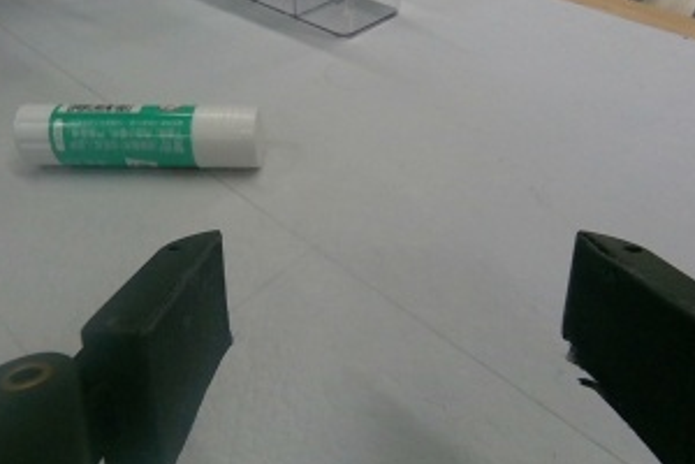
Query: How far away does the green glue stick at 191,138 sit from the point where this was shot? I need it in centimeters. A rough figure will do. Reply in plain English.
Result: The green glue stick at 191,138 is at a depth of 20 centimeters.
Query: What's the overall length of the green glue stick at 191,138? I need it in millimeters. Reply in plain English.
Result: The length of the green glue stick at 191,138 is about 98 millimeters.
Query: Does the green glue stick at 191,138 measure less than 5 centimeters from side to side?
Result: yes
